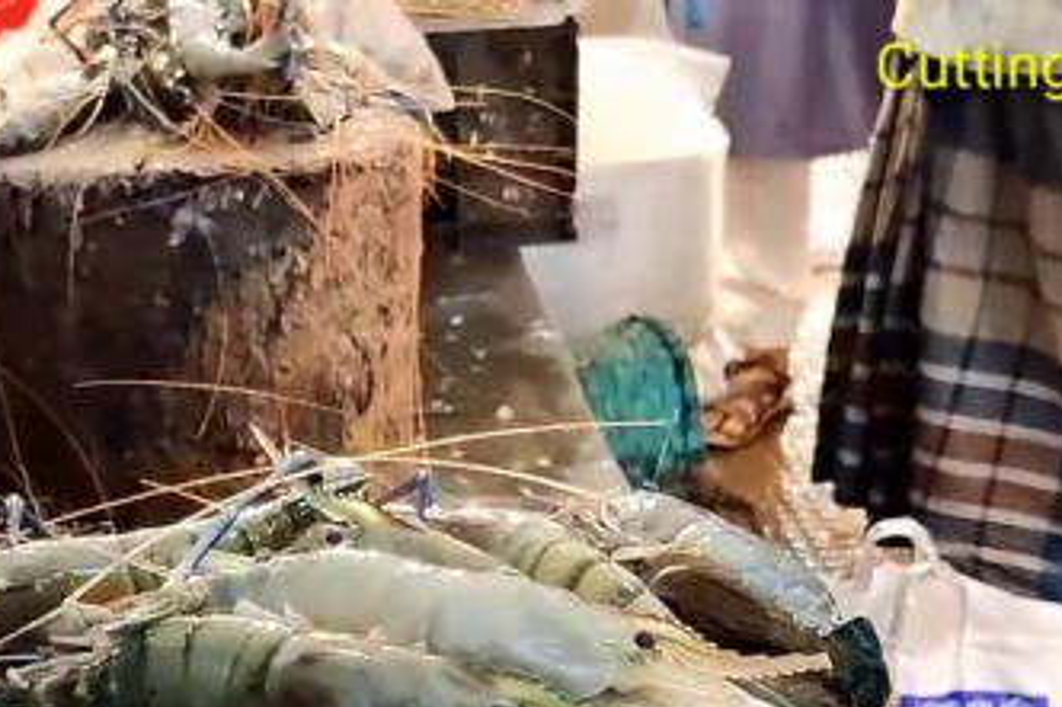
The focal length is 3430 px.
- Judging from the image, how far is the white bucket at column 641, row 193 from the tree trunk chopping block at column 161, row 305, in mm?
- About 921 millimetres
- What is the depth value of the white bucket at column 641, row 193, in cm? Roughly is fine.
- About 319 centimetres
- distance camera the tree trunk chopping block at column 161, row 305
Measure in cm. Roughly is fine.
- About 240 centimetres
